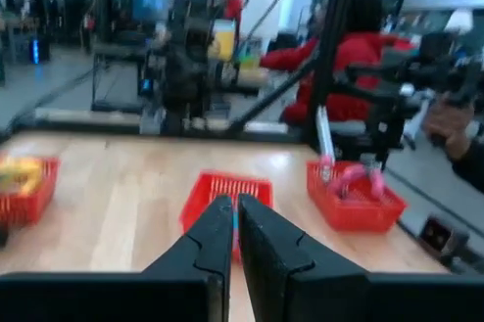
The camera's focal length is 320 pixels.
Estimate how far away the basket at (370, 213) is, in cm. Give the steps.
True span ≈ 14.4 cm
Opposite edges: (308, 190), (397, 219)
Apparent span = sqrt((397 - 308)^2 + (219 - 190)^2) = 94 px
Distance = focal length * true span / apparent span = 320 * 14.4 / 94 = 49.0 cm
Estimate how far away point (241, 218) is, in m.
0.094
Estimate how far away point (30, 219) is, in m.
0.420
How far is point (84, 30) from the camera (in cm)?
432.1
